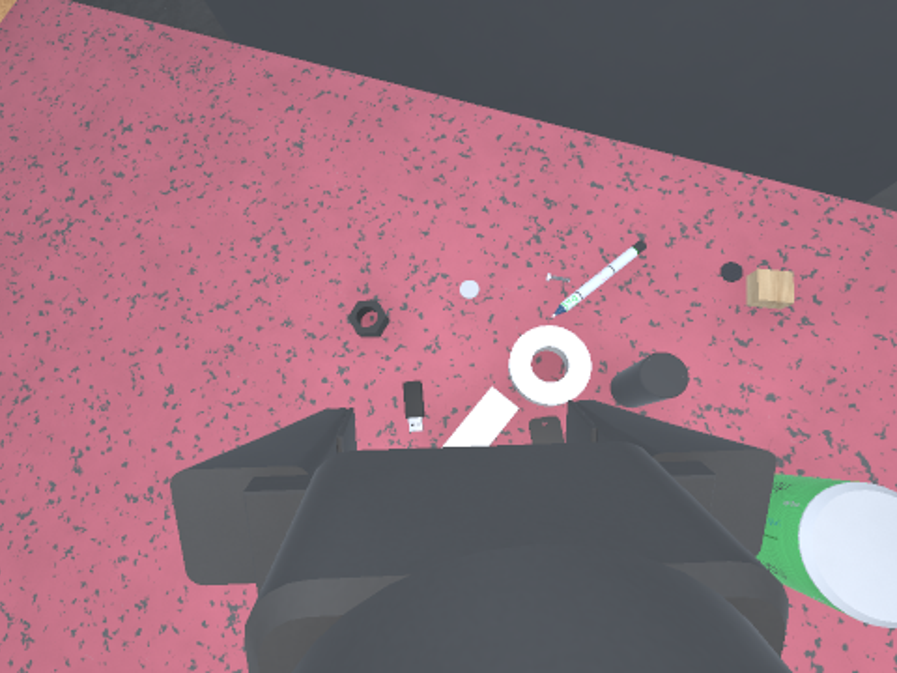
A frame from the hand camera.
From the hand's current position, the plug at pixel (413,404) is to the left.
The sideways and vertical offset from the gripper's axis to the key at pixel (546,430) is 94 millimeters to the right and 109 millimeters down.
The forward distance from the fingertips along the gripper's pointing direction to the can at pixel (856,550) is 75 millimeters.
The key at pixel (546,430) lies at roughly 372 millimeters from the camera.
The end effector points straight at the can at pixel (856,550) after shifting 226 millimeters to the right and 112 millimeters down.
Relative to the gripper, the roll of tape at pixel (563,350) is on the right.
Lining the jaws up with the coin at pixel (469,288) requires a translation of 34 millimeters to the right and 6 millimeters up.
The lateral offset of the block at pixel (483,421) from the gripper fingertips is 37 millimeters to the right.
